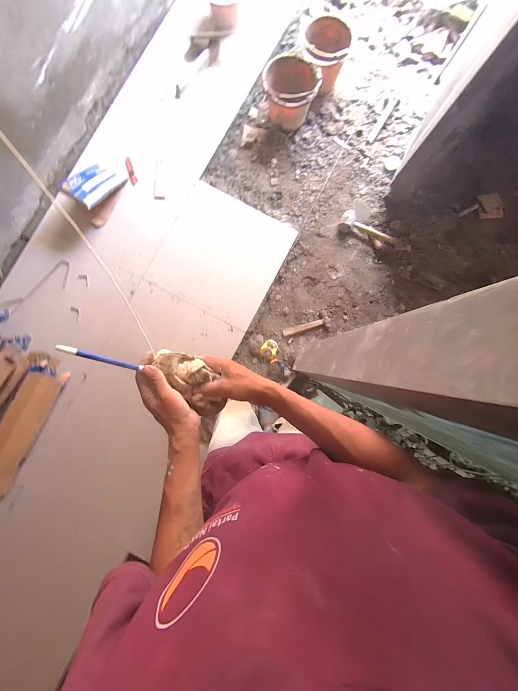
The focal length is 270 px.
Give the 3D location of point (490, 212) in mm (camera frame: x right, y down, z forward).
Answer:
(1320, -757, 1510)

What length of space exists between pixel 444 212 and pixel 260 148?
111.9 centimetres

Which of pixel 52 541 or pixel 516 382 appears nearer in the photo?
pixel 516 382

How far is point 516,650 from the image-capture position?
14.0 centimetres

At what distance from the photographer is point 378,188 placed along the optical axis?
151.9cm

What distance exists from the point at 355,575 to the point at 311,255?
4.744 feet

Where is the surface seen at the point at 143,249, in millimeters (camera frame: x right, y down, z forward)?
(-611, -508, 1408)

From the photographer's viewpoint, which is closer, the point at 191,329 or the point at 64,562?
the point at 191,329

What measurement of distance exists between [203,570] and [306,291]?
134.4 centimetres

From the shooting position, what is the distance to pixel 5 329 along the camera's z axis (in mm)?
1314

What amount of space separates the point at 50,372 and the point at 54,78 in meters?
1.391

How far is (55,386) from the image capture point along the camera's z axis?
139.1 centimetres

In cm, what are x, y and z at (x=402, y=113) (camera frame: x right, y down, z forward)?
(88.4, -142.5, 162.9)

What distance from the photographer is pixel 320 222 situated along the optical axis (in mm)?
1471

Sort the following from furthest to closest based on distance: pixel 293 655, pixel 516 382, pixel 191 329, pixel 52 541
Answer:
pixel 52 541, pixel 191 329, pixel 516 382, pixel 293 655

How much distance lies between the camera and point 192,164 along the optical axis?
1479 millimetres

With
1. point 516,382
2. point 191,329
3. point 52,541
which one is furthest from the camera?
point 52,541

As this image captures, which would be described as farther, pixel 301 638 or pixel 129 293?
pixel 129 293

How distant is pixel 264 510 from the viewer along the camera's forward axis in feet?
0.921

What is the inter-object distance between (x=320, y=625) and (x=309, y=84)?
6.515 feet

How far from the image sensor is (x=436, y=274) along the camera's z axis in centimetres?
141.7

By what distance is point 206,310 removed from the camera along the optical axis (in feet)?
4.570

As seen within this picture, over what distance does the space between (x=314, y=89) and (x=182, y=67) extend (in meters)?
0.840
